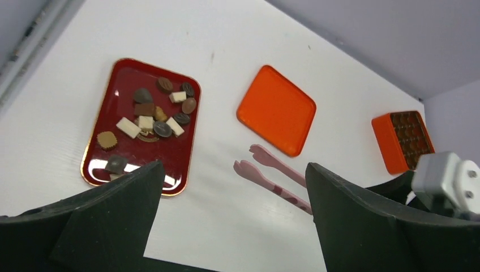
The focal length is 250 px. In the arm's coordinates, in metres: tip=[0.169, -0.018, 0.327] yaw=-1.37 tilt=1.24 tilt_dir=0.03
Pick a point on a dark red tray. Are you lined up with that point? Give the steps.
Dark red tray: pixel (172, 161)
Spot straight below the gripper: (160, 199)
Error right in the image ≈ 0.015 m
Error up in the image ≈ 0.069 m
Image right, in the arm's axes = (cos(yaw), sin(yaw)) = (cos(-1.37), sin(-1.37)) = (0.199, -0.980)
Image up, in the arm's axes = (-sin(yaw), cos(yaw)) = (0.980, 0.199)
Move = error right * image right + error up * image up = 0.015 * (0.199, -0.980) + 0.069 * (0.980, 0.199) = (0.071, -0.001) m
Target = tip + move = (0.169, -0.018) + (0.071, -0.001) = (0.240, -0.019) m
Length of the move = sqrt(0.071^2 + (-0.001)^2) = 0.071 m
Lined up (within 0.02 m)? 0.071 >= 0.02, so no
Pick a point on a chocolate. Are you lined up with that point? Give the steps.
Chocolate: pixel (145, 109)
Spot straight below the gripper: (160, 199)
Error right in the image ≈ -0.046 m
Error up in the image ≈ 0.153 m
Image right, in the arm's axes = (cos(yaw), sin(yaw)) = (cos(-1.37), sin(-1.37)) = (0.199, -0.980)
Image up, in the arm's axes = (-sin(yaw), cos(yaw)) = (0.980, 0.199)
Move = error right * image right + error up * image up = -0.046 * (0.199, -0.980) + 0.153 * (0.980, 0.199) = (0.141, 0.076) m
Target = tip + move = (0.169, -0.018) + (0.141, 0.076) = (0.310, 0.058) m
Length of the move = sqrt(0.141^2 + 0.076^2) = 0.160 m
Lined up (within 0.02 m)? 0.160 >= 0.02, so no
